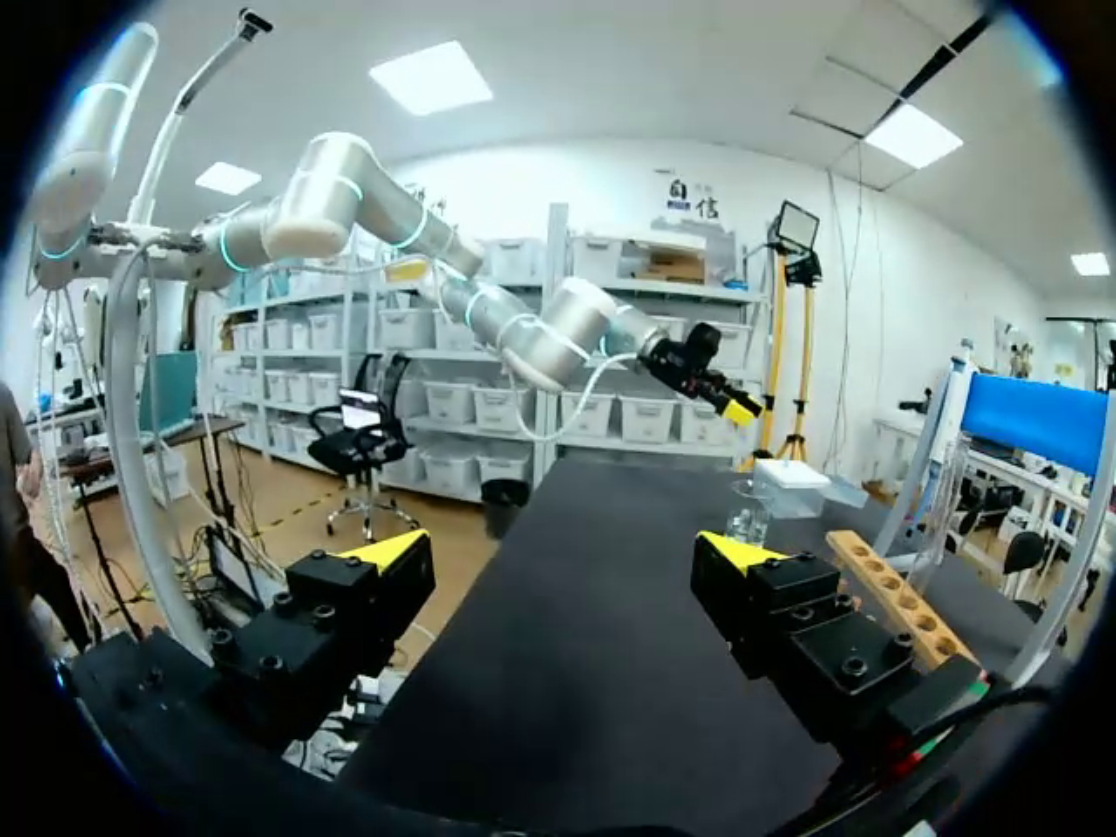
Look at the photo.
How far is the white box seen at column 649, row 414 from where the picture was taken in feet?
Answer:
6.0 ft.
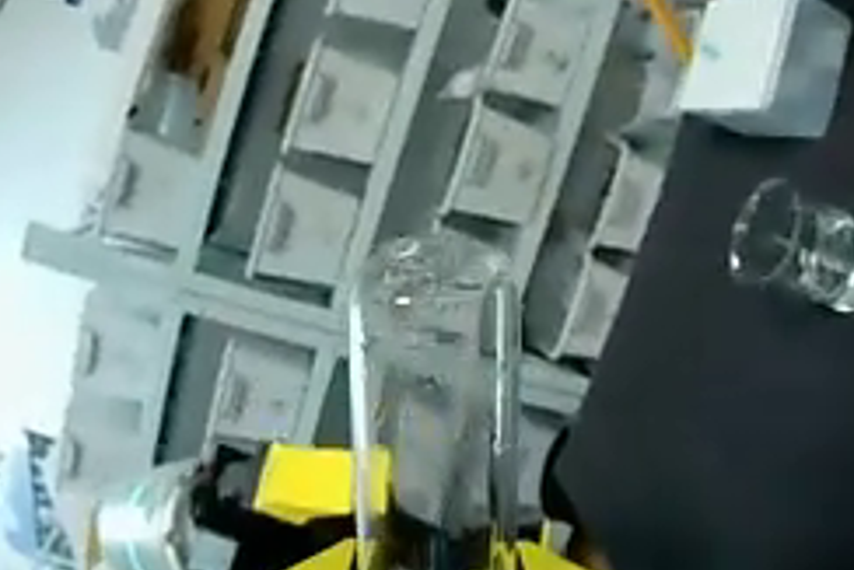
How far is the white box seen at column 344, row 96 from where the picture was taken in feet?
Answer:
5.8 ft.
